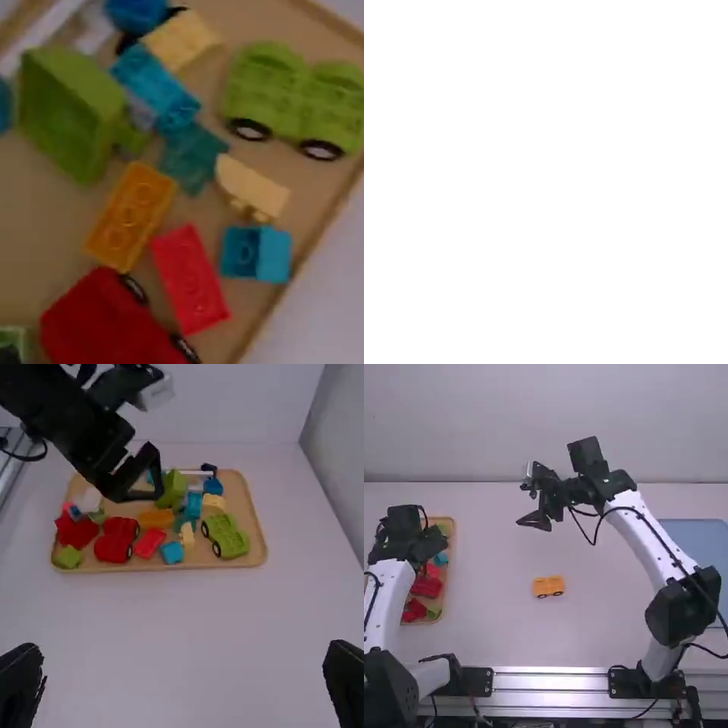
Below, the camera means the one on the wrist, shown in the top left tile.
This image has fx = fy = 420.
(1) The orange brick at pixel (x=131, y=216) — depth, in centimeters? Round it. Tell me briefly.
Solution: I'd estimate 27 cm.
(2) Distance between the orange brick at pixel (x=131, y=216) and the spot at pixel (x=75, y=64) please
(in centimeters) Round it. Tell me briefly.
Solution: About 9 cm apart.
(3) What's the depth to the spot at pixel (x=342, y=219), in centimeters? Round it. Tell me briefly.
Solution: Somewhere near 27 cm.
(4) Distance of the spot at pixel (x=75, y=64) from the lens, in centimeters? Round it. Tell me briefly.
Solution: The spot at pixel (x=75, y=64) sits about 25 cm away.
(5) Distance, the spot at pixel (x=342, y=219) to the spot at pixel (x=232, y=343), in centimeters? Round it. Tell me briefly.
Solution: Just about 11 cm.
(6) depth from camera for the spot at pixel (x=60, y=183)
(in centimeters) Round it. Tell me briefly.
Solution: Approximately 30 cm.
(7) How far off is the spot at pixel (x=279, y=357) from whoever took this picture, in centimeters? Round it. Tell me briefly.
Solution: Close to 26 cm.
